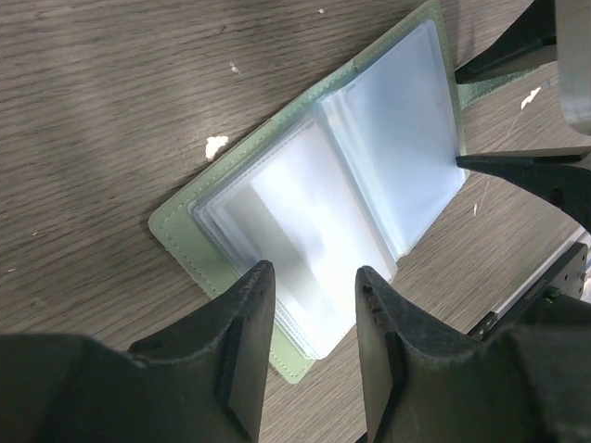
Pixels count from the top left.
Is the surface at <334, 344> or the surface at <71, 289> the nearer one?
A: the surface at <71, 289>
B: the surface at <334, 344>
A: the surface at <71, 289>
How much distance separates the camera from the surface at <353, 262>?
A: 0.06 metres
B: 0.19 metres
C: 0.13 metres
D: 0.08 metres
B: 0.19 metres
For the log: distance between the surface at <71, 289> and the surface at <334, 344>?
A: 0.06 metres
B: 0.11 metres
B: 0.11 metres
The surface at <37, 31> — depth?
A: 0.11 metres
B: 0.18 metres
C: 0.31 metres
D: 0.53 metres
A: 0.11 metres
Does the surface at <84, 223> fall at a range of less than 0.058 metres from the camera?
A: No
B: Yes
A: No
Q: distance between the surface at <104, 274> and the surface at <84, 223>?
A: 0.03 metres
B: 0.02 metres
B: 0.02 metres
